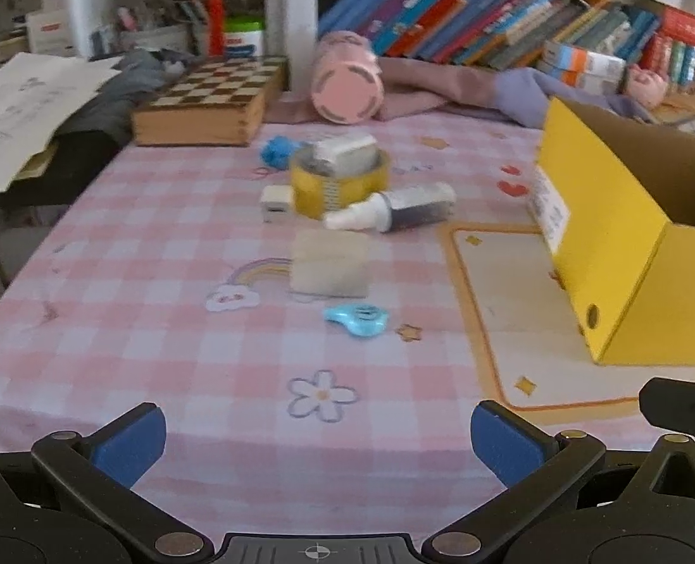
how far away is the point at [447, 57] from the point at [6, 245]
1) 1.10 m 2) 5.23 m 3) 11.42 m 4) 2.39 m
Answer: 1
how far away is the point at [399, 293] from the point at [240, 359]
1) 0.12 m 2) 0.18 m 3) 0.26 m 4) 0.09 m
Answer: 1
how far away is the point at [607, 62] from the point at [210, 411]
1) 1.63 m 2) 0.81 m 3) 0.20 m 4) 0.41 m
Answer: 2
From the camera's point of view, which is nearer: the point at [240, 359] or the point at [607, 62]?
1) the point at [607, 62] 2) the point at [240, 359]
Answer: 2
Can you see whether the point at [210, 411] or the point at [185, 216] is farther from the camera?
1) the point at [185, 216] 2) the point at [210, 411]
Answer: 1
Where along the depth axis is the point at [6, 245], counting from the camera?
1) 0.97 m 2) 1.59 m
Answer: 1
